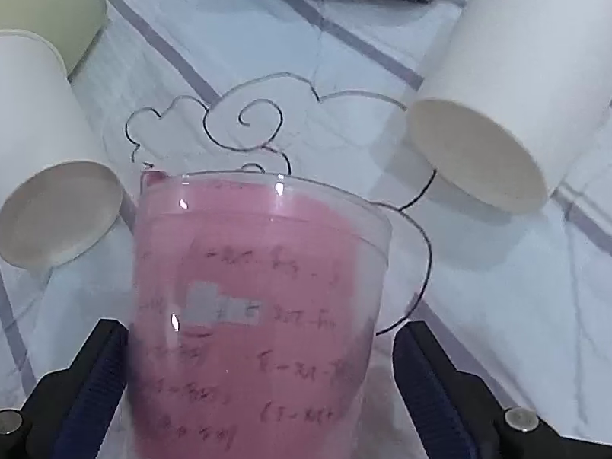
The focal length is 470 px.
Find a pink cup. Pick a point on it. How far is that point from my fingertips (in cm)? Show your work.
Where the fingertips would meet: at (264, 339), depth ~ 12.9 cm
Pink cup: at (261, 273), depth ~ 9.3 cm
Forward = object depth - fingertip depth = 9.3 - 12.9 = -3.6 cm
Right of the fingertips ~ -0.1 cm
Down from the fingertips ~ -2.4 cm
Straight-line distance = sqrt(forward**2 + right**2 + down**2) = sqrt((-3.6)**2 + (-0.1)**2 + (-2.4)**2) = 4.3 cm
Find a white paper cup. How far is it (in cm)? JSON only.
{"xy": [549, 36], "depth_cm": 11.1}
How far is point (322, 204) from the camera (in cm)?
9.9
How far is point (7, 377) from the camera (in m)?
0.16
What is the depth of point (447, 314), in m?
0.13
